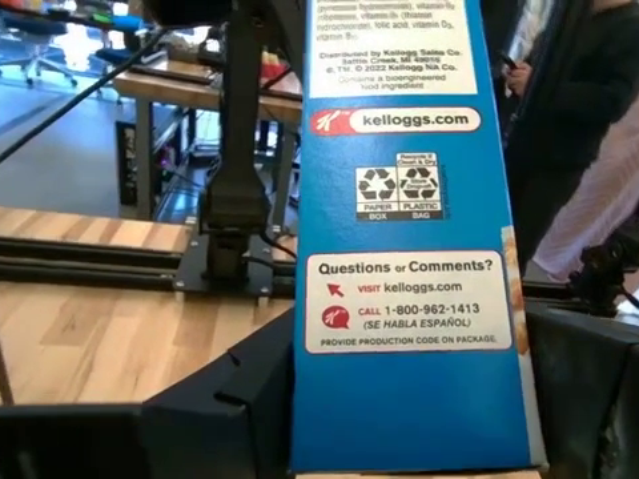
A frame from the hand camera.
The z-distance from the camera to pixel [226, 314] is 576 mm.
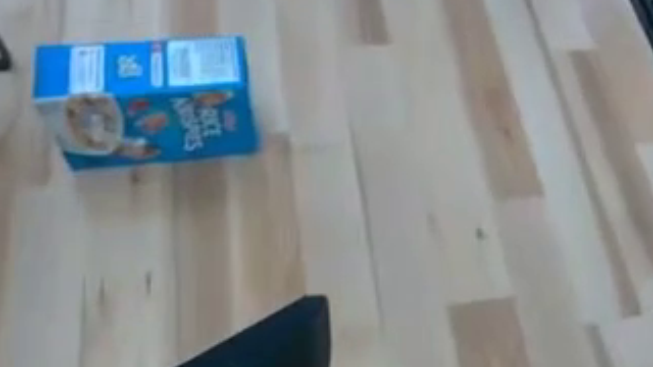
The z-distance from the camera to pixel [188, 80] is 423 mm.
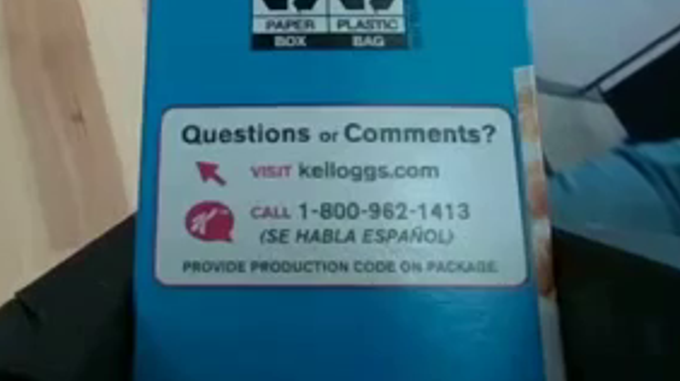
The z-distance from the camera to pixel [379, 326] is 78 mm.
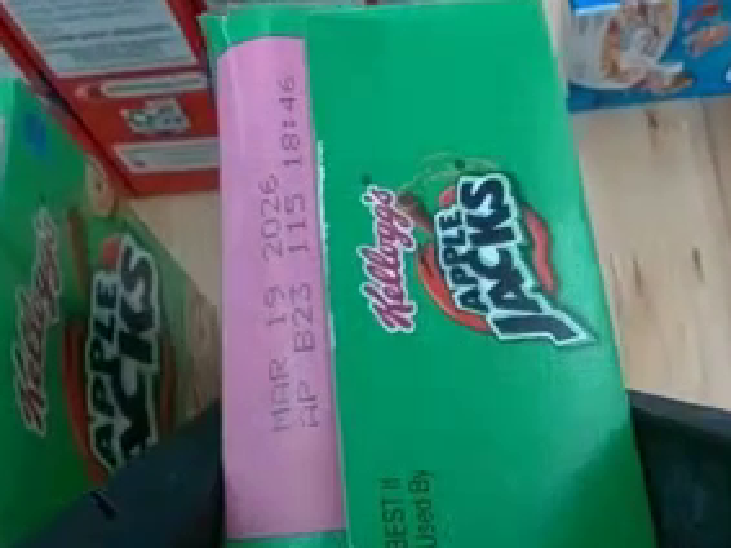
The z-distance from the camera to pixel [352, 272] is 90 mm.
